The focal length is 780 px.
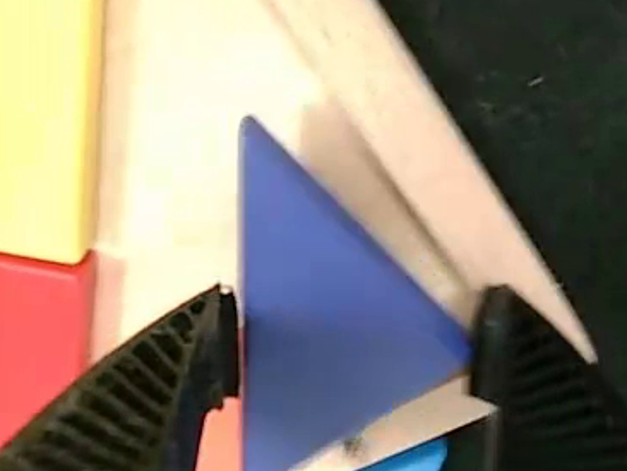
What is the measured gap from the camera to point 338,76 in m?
0.114

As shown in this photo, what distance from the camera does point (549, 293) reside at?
13.2cm

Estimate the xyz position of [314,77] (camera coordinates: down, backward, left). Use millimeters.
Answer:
(-24, -116, 0)

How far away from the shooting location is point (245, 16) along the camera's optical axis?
0.112 meters

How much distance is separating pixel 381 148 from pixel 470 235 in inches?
0.84

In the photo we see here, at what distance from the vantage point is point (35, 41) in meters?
0.112

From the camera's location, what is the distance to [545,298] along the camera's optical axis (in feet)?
0.435

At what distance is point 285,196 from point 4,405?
0.073 m

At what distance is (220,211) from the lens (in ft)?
0.421

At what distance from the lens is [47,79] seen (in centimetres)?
11.4

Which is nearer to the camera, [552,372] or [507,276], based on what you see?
[552,372]

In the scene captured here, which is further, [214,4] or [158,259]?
[158,259]

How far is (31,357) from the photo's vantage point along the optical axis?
13.9cm

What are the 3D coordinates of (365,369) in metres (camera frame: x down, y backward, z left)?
(0.021, -0.125, -0.008)

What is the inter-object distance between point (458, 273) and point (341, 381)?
2.6cm

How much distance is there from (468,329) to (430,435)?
2.6 centimetres
